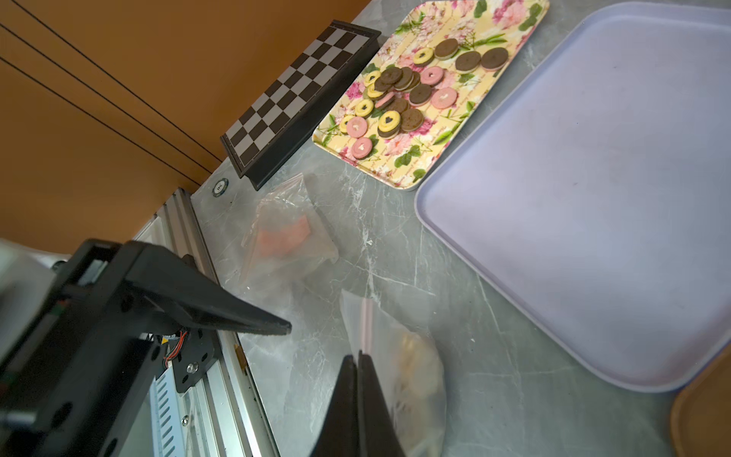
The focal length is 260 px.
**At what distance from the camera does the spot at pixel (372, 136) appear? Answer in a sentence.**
In camera coordinates, the spot at pixel (372, 136) has a depth of 36 cm.

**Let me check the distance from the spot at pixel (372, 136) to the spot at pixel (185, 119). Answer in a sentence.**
Between the spot at pixel (372, 136) and the spot at pixel (185, 119), the distance is 42 cm.

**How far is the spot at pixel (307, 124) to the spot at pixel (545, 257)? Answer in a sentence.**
The segment joining the spot at pixel (307, 124) and the spot at pixel (545, 257) has a length of 37 cm.

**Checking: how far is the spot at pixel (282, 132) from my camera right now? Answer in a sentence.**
The spot at pixel (282, 132) has a depth from the camera of 41 cm.

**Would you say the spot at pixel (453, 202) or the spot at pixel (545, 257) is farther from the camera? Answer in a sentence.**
Seen from the camera, of the spot at pixel (453, 202) and the spot at pixel (545, 257) the further one is the spot at pixel (453, 202).

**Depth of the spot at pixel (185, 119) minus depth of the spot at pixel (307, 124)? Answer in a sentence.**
The distance from the camera to the spot at pixel (185, 119) exceeds that to the spot at pixel (307, 124) by 10 cm.

